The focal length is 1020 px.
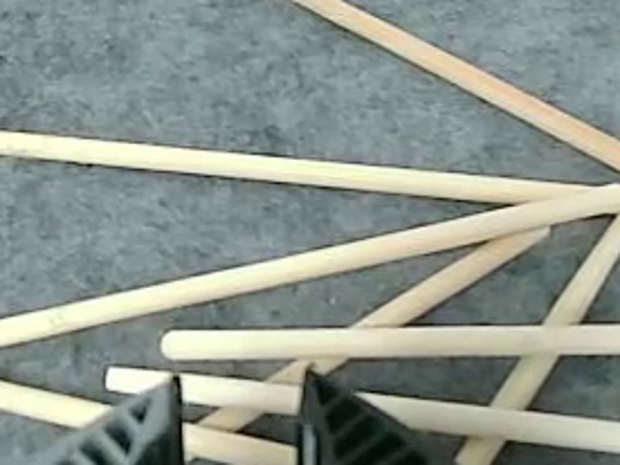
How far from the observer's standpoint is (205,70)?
0.760 ft

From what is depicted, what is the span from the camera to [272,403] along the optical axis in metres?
0.185

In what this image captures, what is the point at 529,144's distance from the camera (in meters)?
0.222

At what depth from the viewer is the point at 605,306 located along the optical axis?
20.0 centimetres

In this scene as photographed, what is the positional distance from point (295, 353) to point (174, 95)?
71 mm

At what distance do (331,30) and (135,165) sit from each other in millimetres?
56

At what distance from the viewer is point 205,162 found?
0.217 meters

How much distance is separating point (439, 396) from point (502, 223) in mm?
38

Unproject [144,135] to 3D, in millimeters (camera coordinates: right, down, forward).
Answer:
(-37, -21, 224)

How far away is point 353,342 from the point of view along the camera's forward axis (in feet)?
0.629

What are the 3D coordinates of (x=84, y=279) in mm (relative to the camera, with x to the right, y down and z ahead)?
(-47, 10, 209)

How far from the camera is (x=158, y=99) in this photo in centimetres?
22.8

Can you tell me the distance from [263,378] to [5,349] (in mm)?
52

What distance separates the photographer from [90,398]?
197mm

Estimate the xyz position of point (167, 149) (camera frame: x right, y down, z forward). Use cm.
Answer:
(-3.1, -1.8, 21.9)

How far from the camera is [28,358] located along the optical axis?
0.658ft

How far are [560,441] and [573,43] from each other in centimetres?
9.6

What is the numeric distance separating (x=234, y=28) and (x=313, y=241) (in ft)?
0.191
